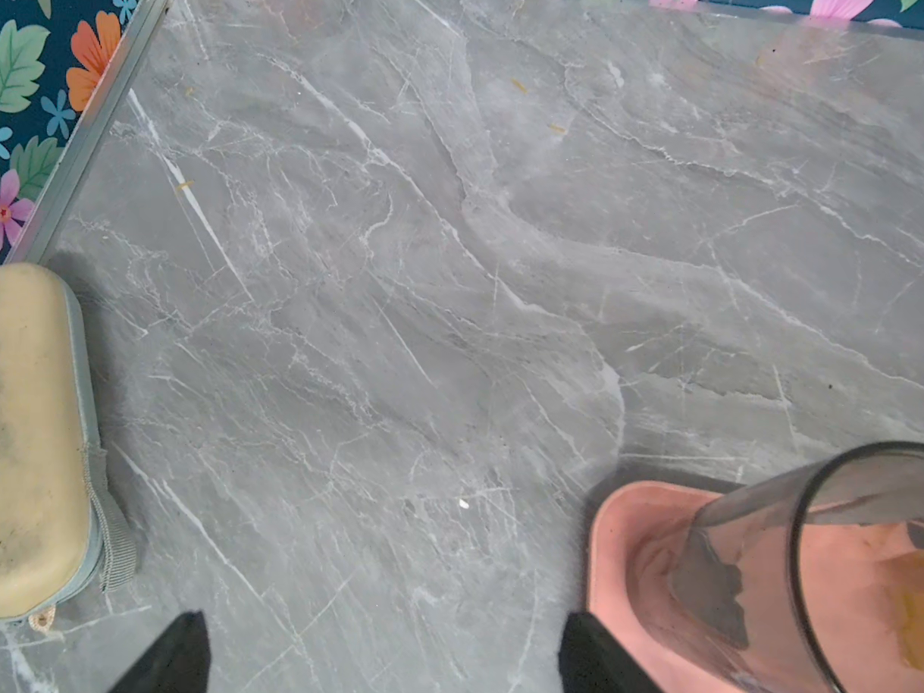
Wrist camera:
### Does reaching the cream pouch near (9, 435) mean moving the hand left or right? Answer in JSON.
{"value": "left"}

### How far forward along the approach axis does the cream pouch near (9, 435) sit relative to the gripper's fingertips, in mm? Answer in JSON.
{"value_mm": 153}

